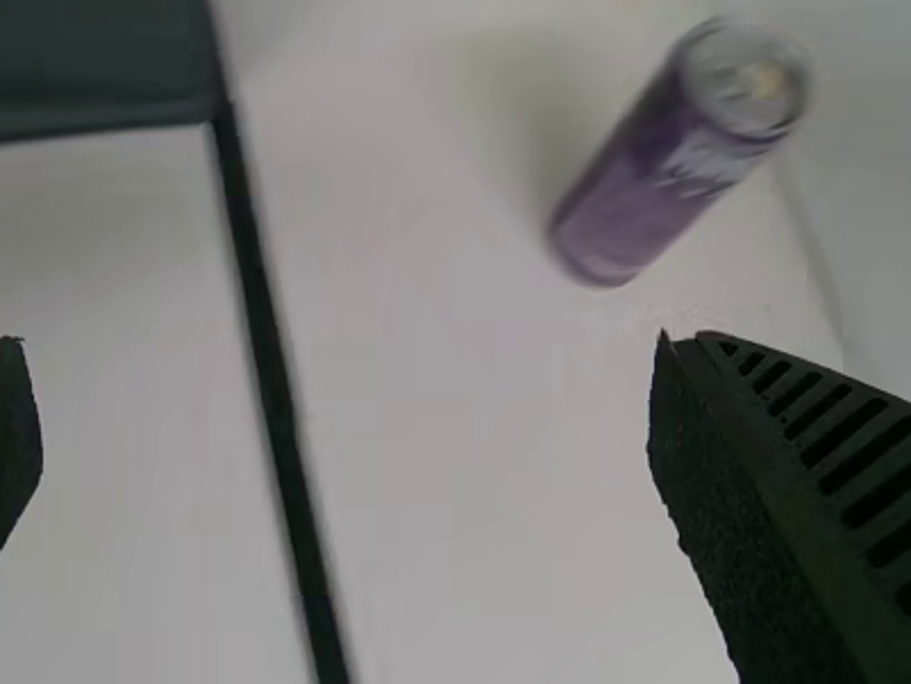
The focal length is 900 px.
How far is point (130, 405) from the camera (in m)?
0.402
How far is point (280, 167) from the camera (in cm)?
46.3
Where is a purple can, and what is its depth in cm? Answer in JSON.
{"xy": [653, 187], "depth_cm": 38.6}
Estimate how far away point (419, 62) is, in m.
0.505
